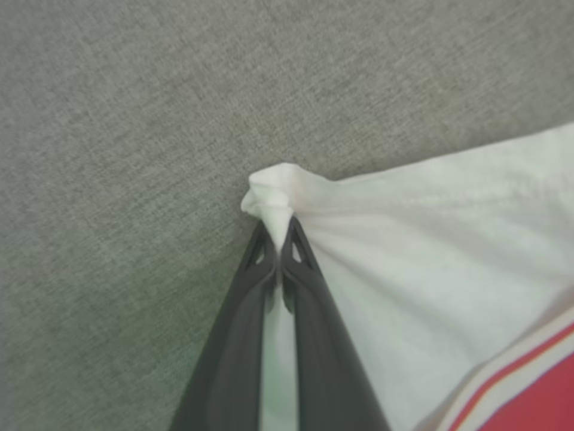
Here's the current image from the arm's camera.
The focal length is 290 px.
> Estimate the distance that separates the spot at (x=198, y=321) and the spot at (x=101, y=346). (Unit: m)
0.028 m
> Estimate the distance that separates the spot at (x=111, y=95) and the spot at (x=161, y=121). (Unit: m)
0.015 m
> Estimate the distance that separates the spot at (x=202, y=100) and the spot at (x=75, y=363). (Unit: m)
0.081 m
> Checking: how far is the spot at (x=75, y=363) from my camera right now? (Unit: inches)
3.1 in
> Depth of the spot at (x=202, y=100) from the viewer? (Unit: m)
0.072 m
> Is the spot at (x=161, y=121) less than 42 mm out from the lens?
No
